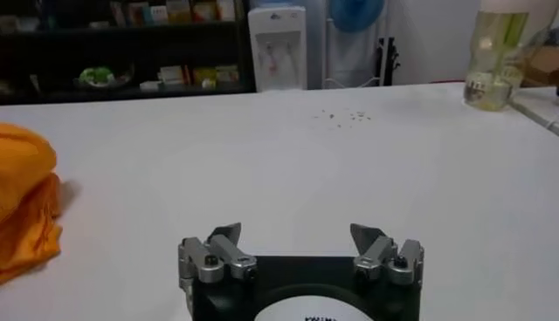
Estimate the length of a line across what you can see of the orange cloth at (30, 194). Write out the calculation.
Physical span: about 15.0 cm
Edges: (30, 132), (30, 268)
Apparent span = 268 - 132 = 136 px
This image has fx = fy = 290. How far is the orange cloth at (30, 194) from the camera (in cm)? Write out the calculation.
Distance from the camera = focal length * physical span / apparent span = 290 * 15.0 / 136 = 32.0 cm
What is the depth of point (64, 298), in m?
0.266
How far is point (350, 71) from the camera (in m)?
1.929
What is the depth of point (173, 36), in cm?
187.9
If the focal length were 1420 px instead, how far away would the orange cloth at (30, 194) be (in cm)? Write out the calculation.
Distance from the camera = focal length * physical span / apparent span = 1420 * 15.0 / 136 = 156.6 cm
